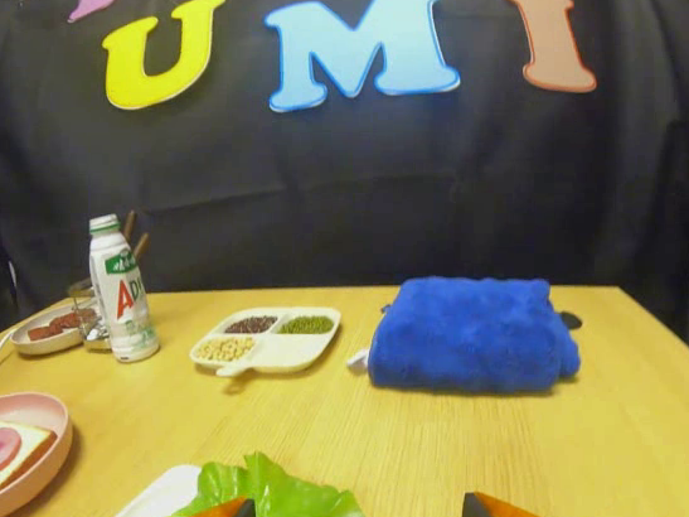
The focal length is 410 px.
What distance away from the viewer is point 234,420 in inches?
12.80

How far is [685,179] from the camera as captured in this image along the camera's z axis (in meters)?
0.63

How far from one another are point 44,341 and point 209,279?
0.38 m

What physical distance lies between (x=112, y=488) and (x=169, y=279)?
2.186 feet

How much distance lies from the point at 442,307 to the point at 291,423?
0.19 meters

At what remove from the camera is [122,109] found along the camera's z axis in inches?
30.91

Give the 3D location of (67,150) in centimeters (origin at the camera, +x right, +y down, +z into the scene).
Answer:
(-66.7, -34.4, 81.4)

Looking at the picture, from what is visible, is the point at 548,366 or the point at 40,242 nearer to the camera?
the point at 548,366

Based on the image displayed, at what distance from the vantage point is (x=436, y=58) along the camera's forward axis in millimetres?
685

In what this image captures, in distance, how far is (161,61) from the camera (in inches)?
29.73

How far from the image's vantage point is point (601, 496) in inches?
6.95

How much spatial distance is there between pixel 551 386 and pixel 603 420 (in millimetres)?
64

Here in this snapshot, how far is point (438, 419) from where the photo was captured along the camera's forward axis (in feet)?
0.98

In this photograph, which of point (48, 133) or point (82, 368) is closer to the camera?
point (82, 368)

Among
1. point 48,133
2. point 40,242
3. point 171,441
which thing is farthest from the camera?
point 40,242

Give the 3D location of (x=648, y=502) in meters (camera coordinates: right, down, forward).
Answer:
(0.189, 0.159, 0.157)

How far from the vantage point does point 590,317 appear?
48.9 centimetres

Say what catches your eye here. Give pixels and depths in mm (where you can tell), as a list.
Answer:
- folded blue towel [471,333]: 346 mm
- small dish [51,328]
- white drink bottle [121,289]: 461 mm
- wooden table [617,450]: 216 mm
